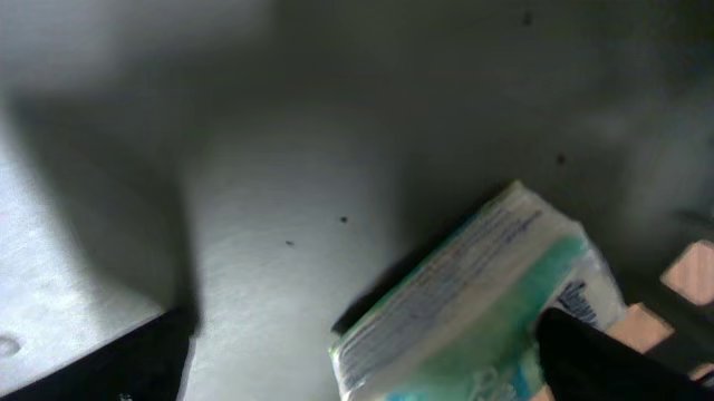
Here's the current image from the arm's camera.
viewer distance to pixel (202,27): 6.9 cm
distance from camera to pixel (579,196): 11.2 cm
proximity winner pixel (585,155) vs pixel (523,32): pixel (523,32)
depth of pixel (462,146): 9.4 cm
pixel (9,189) camera range: 7.3 cm
direct distance pixel (585,155)–pixel (462,146): 4.1 cm
Euclidean pixel (9,189)–pixel (202,27): 5.2 cm
